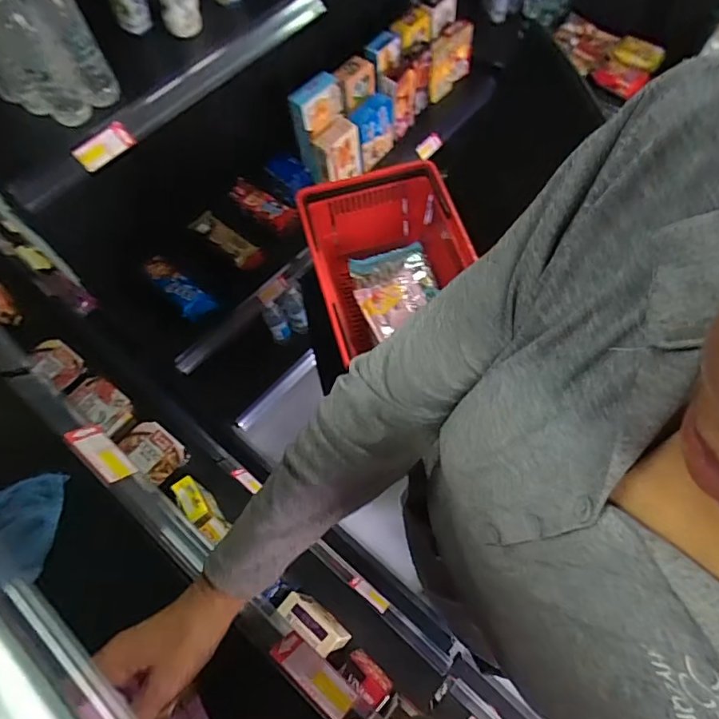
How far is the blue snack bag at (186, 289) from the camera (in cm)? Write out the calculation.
Edges: (146, 262), (208, 316)
Actual size ~ 21.8 cm
Size in pixels = sqrt((208 - 146)**2 + (316 - 262)**2) = 82 px
Focal length ~ 510 px
Depth = focal length * actual size / size in pixels = 510 * 21.8 / 82 = 135.6 cm
